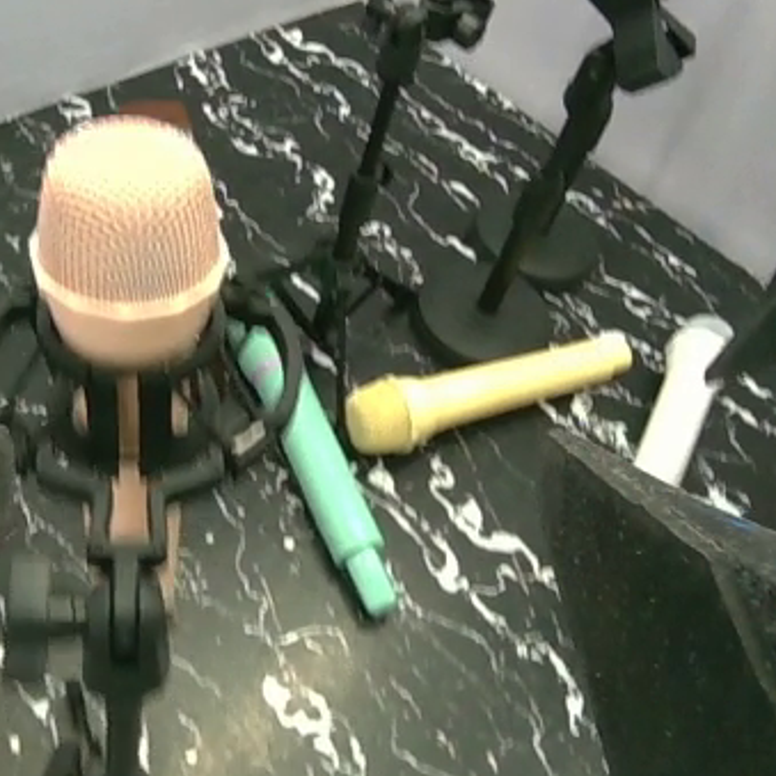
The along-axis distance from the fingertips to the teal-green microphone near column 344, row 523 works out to 7 inches.
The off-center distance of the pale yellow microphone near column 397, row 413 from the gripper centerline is 3 inches right.
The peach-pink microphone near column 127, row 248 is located 3 inches from the end effector's fingertips.
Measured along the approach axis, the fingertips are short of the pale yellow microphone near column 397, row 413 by 10 inches.
